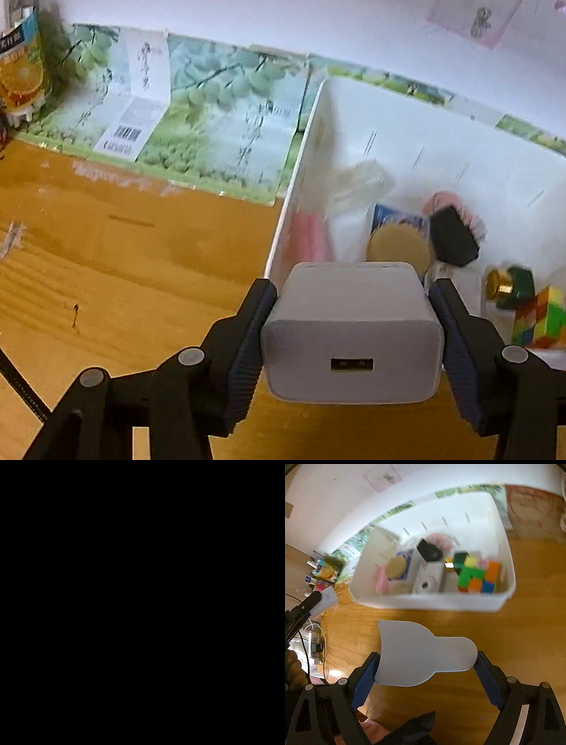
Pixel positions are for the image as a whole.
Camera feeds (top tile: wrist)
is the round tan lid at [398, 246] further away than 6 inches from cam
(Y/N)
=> Y
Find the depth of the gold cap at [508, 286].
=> 11.0 inches
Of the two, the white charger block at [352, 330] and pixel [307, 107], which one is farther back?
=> Pixel [307, 107]
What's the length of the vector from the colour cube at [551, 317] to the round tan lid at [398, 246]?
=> 6.2 inches
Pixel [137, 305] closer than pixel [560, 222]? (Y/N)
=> Y
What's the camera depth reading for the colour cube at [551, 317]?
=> 9.5 inches
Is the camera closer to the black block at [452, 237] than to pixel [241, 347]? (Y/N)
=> N
